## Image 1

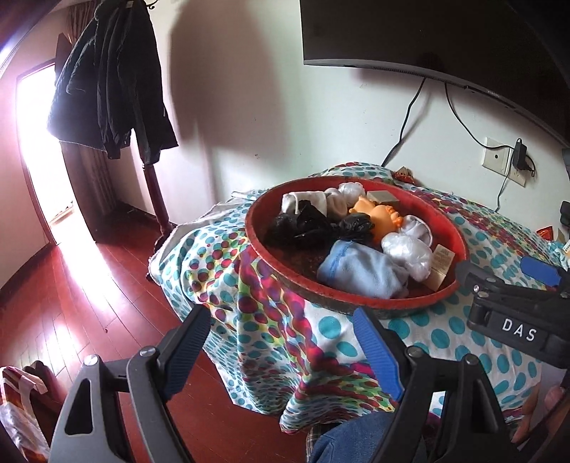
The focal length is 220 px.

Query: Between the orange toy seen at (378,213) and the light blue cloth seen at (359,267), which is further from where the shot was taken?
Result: the orange toy
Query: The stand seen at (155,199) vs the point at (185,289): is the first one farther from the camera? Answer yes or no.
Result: yes
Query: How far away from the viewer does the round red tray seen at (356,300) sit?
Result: approximately 0.171 m
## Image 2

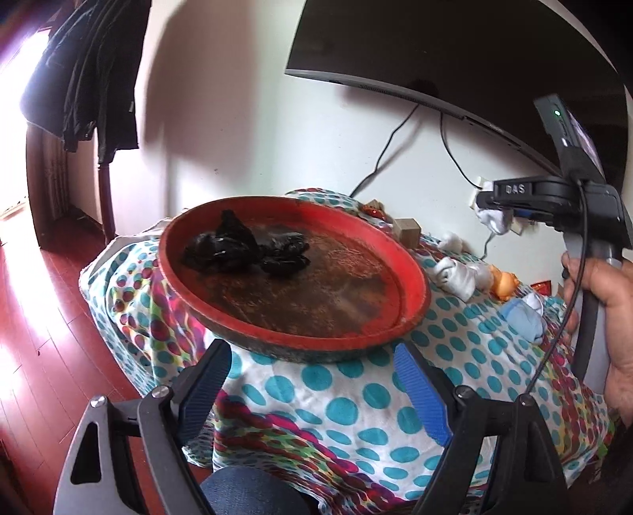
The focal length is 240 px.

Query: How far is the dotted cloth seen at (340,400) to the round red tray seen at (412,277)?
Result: approximately 0.200 m
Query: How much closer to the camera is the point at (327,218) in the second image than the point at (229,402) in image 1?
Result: 0.180 m
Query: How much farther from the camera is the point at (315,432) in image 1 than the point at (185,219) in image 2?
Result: 0.191 m
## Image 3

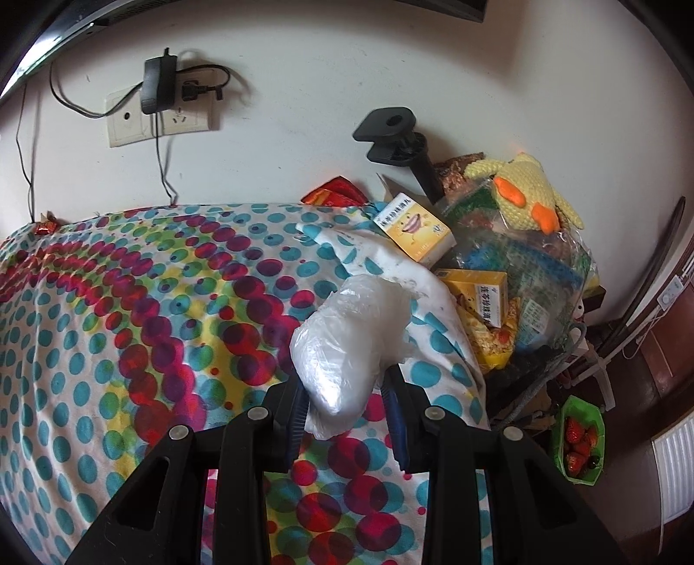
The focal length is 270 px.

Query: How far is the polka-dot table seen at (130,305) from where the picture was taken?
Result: approximately 0.210 m
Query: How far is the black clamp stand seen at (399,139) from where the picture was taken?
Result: approximately 0.250 m
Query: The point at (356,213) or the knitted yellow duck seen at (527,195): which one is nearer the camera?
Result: the knitted yellow duck seen at (527,195)
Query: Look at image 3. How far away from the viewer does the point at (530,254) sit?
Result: approximately 0.290 m
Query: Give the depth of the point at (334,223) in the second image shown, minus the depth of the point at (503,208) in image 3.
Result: 0.140 m
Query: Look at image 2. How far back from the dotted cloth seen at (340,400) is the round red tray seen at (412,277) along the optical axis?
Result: approximately 0.139 m
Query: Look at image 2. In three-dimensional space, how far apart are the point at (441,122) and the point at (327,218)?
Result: approximately 0.381 m
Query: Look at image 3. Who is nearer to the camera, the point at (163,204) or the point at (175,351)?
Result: the point at (175,351)
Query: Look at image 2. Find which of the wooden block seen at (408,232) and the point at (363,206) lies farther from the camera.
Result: the point at (363,206)
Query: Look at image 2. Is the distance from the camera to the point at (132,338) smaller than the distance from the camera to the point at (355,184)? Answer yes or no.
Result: yes
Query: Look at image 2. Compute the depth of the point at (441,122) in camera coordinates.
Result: approximately 0.435 m
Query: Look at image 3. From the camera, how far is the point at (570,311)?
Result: approximately 0.274 m
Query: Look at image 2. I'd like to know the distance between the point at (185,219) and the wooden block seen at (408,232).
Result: approximately 0.371 m
